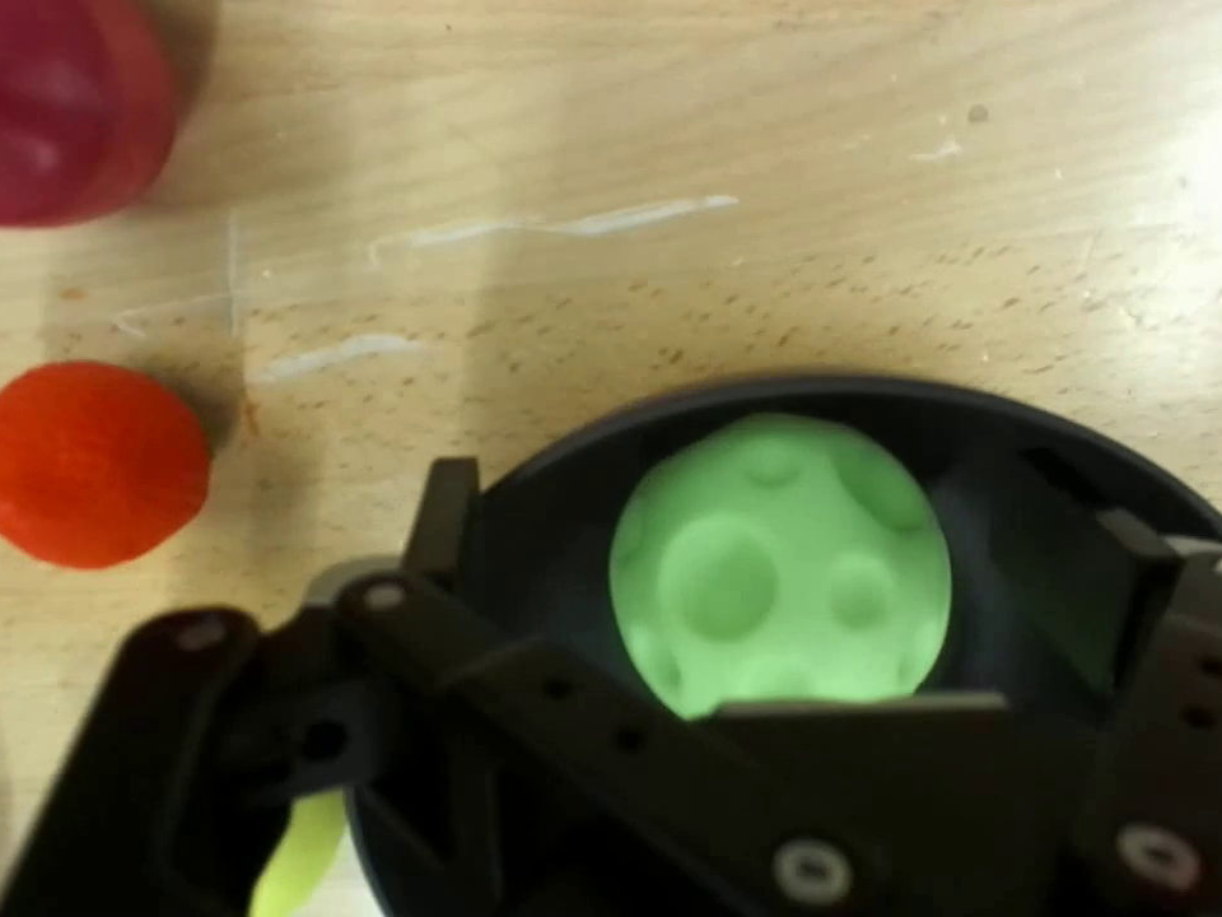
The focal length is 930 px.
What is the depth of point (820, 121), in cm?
18.2
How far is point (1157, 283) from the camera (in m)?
0.190
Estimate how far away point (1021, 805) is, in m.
0.080
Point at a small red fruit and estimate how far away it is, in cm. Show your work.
Pixel: (83, 450)
Endpoints: (28, 553), (145, 377)
Apparent span = sqrt((145 - 28)^2 + (553 - 377)^2) = 211 px
True span ≈ 3.9 cm
Distance = focal length * true span / apparent span = 930 * 3.9 / 211 = 17.2 cm
